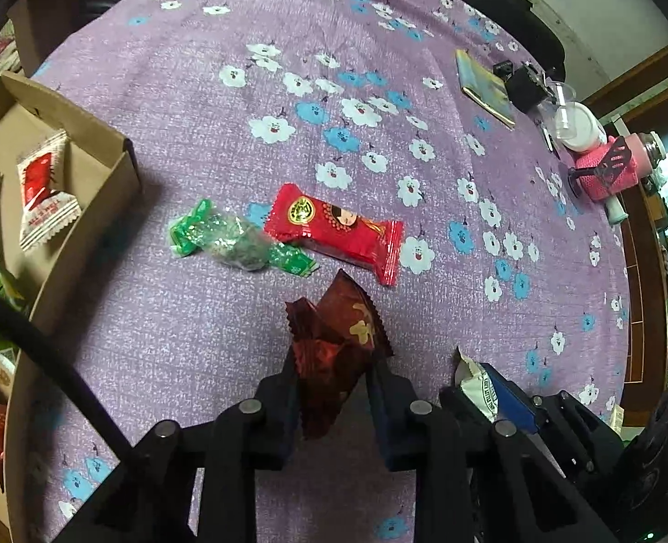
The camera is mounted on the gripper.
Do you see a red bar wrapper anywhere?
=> yes
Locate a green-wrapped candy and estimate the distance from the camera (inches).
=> x=238, y=243, 4.5 inches
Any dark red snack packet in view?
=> yes
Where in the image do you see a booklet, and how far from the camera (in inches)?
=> x=484, y=91, 9.6 inches
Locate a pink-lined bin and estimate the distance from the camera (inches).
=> not in the image
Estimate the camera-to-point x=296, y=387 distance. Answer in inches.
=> 3.5 inches
